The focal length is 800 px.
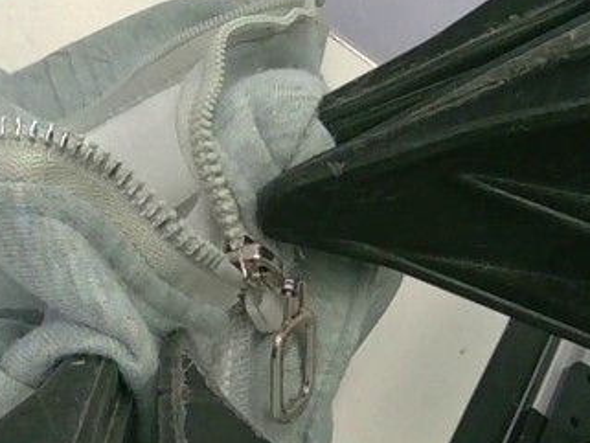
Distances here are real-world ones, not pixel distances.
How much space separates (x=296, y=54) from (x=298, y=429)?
88 mm

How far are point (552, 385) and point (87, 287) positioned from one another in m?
0.495

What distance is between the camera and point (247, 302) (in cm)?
15.8

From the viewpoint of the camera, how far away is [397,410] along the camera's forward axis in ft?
1.658

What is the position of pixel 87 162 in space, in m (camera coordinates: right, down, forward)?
(-0.035, -0.010, 0.130)

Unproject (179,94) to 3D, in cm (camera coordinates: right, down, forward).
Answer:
(-2.5, -2.7, 17.1)

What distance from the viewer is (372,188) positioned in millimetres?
153

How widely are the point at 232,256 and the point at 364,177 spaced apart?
29 mm

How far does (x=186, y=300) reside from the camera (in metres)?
0.144

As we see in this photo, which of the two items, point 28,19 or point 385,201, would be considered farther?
point 28,19

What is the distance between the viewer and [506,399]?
54.3 cm

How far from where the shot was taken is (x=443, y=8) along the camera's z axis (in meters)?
0.692

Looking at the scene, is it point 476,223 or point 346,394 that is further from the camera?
point 346,394

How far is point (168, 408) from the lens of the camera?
100 millimetres

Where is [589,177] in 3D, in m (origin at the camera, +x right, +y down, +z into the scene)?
(0.052, -0.008, 0.153)

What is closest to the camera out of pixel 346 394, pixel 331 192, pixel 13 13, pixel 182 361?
pixel 182 361

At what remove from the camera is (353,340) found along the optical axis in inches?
7.12

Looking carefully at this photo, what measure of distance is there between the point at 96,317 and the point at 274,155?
55mm

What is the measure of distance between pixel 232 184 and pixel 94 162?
0.112ft

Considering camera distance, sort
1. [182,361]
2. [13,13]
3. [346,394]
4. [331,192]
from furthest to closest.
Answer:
[13,13], [346,394], [331,192], [182,361]

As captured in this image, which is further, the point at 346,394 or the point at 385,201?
the point at 346,394

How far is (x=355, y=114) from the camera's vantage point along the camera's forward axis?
164 mm
